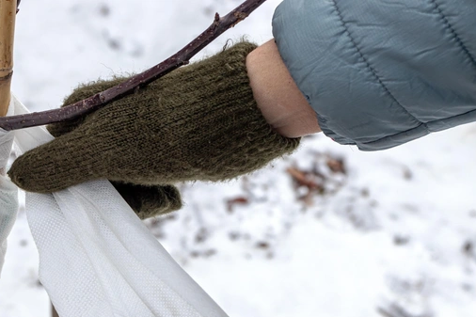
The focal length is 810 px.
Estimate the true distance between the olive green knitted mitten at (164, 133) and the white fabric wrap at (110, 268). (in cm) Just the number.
10.8
